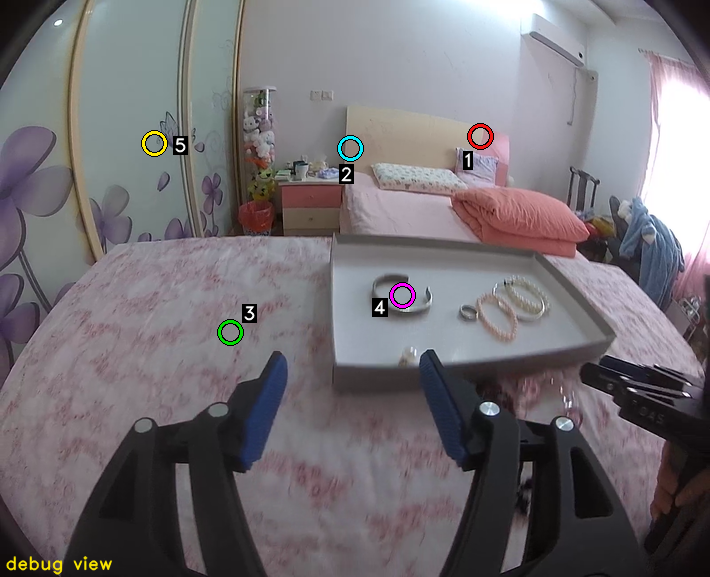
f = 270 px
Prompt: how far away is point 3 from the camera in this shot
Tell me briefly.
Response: From where the picture was taken, point 3 is about 0.8 ft away.

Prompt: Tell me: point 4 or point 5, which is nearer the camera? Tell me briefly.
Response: Checking point 4 against point 5, the one with less depth is point 4.

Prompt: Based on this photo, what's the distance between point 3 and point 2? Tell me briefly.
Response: Point 3 and point 2 sit about 6.7 ft from each other.

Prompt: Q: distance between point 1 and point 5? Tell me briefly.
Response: The Euclidean distance from point 1 to point 5 measures 7.7 ft.

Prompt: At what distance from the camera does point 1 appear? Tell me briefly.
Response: Measured from the camera, point 1 is 6.2 ft away.

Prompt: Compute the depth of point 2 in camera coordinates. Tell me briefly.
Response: The z-distance from the camera to point 2 is 6.3 ft.

